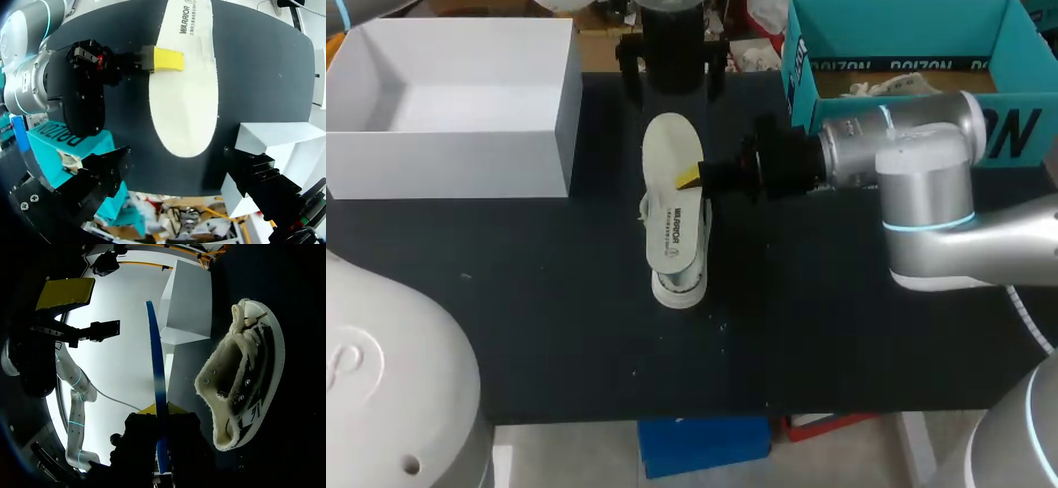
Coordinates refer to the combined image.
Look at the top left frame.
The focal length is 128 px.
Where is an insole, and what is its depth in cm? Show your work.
Pixel: (186, 72)
Opposite edges: (154, 73), (217, 73)
Size in the image = 217 - 154 = 63 px
True size: about 7.6 cm
Depth = focal length * true size / size in the image = 128 * 7.6 / 63 = 15.4 cm
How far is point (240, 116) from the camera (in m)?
0.332
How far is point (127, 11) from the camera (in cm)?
27.2
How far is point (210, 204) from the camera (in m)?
1.362
